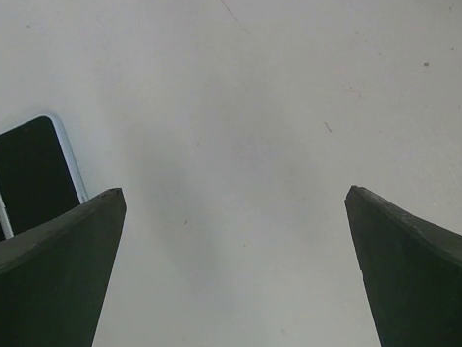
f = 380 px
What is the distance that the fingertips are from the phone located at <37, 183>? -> 26.9 centimetres
